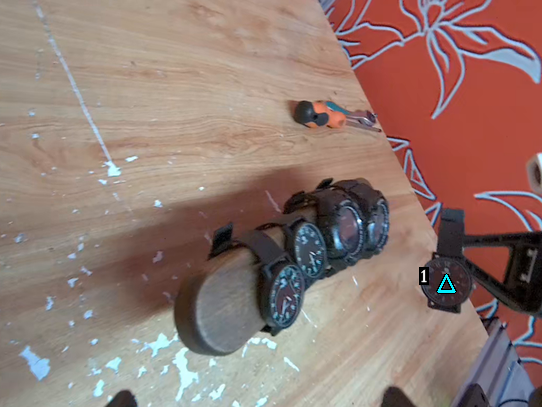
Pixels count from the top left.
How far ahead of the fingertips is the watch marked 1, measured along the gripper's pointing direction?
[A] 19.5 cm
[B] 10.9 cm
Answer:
A
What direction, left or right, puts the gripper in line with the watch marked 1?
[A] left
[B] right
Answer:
B
